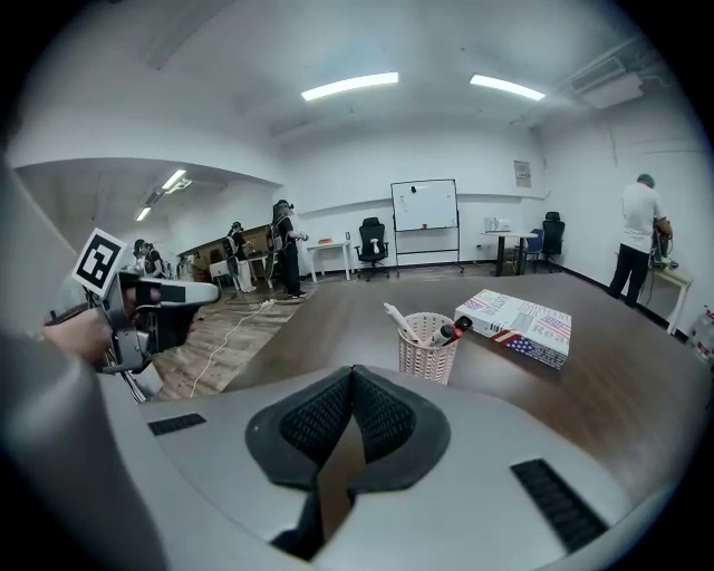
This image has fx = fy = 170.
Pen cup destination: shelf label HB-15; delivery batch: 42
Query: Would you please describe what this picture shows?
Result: A fisheye view past a gripper's dark jaws shows a brown table with a woven cup of pens and a patterned box, in a white-walled room where several people are standing near tables.
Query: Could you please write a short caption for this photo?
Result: A gripper faces a pen cup and a box on a table in a busy workroom.
Query: Is the spot at pixel (461, 196) farther from the camera than the point near (447, 330)? Answer yes or no.
Result: yes
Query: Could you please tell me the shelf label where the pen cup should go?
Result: HB-15
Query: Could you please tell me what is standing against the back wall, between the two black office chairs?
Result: A whiteboard on a stand
Query: Estimate the true distance between the point near (398, 320) and the point near (447, 330). (in meters)
Result: 0.07 m
